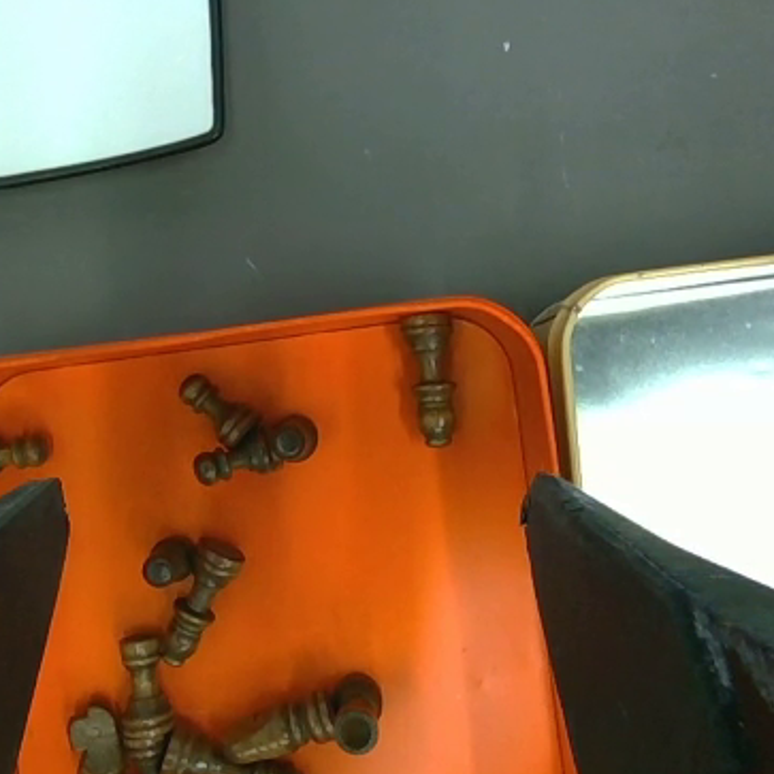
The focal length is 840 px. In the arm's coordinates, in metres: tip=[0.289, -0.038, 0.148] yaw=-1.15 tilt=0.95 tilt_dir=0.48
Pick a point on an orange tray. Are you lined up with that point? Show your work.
Orange tray: pixel (387, 572)
Spot straight below the gripper: (328, 479)
Error right in the image ≈ 0.019 m
Error up in the image ≈ -0.031 m
Image right, in the arm's axes = (cos(yaw), sin(yaw)) = (cos(-1.15), sin(-1.15)) = (0.408, -0.913)
Image up, in the arm's axes = (-sin(yaw), cos(yaw)) = (0.913, 0.408)
Move = error right × image right + error up × image up = 0.019 × (0.408, -0.913) + (-0.031) × (0.913, 0.408) = (-0.021, -0.030) m
Target = tip + move = (0.289, -0.038) + (-0.021, -0.030) = (0.268, -0.068) m
Length of the move = √((-0.021)² + (-0.030)²) = 0.037 m
Lined up (within 0.02 m)? 0.037 ≥ 0.02, so no
